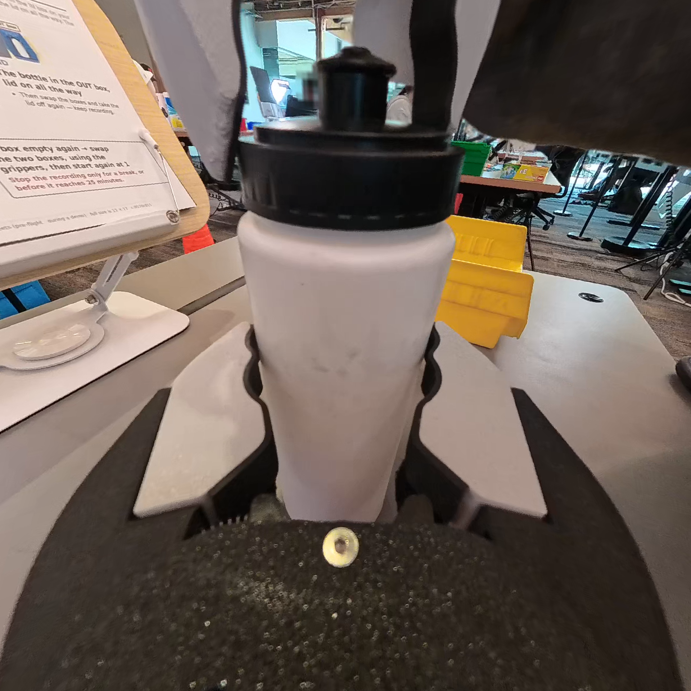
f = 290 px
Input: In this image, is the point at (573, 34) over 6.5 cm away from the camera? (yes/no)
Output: Yes
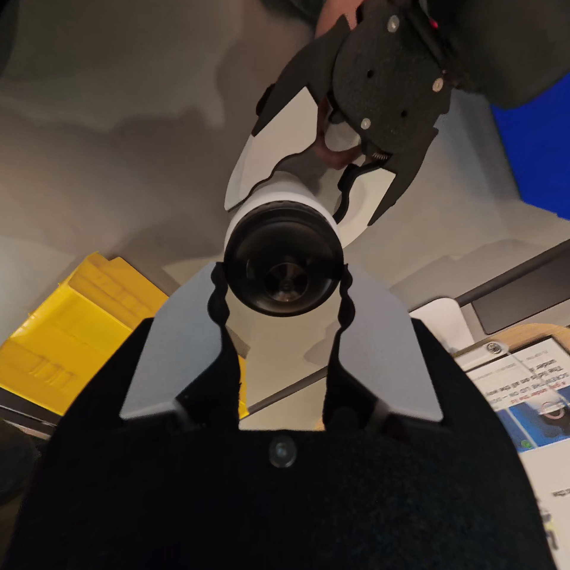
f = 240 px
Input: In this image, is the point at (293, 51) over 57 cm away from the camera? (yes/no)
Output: No
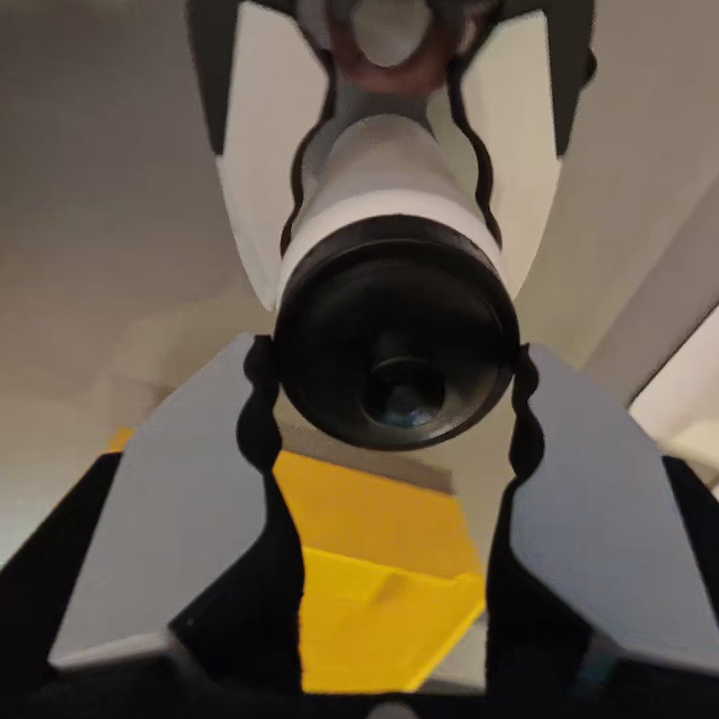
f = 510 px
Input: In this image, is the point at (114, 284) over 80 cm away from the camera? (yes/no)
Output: No
